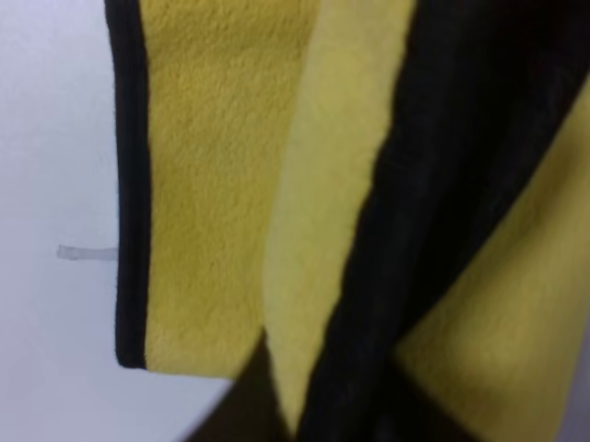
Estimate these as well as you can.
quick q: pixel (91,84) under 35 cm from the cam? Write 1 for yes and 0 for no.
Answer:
1
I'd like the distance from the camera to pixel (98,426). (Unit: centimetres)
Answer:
21.4 cm.
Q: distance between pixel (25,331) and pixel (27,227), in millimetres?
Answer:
39 mm.
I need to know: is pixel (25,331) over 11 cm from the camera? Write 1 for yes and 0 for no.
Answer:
1
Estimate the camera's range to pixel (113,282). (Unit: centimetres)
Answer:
20.4 cm.
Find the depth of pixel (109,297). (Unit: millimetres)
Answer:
205 mm.
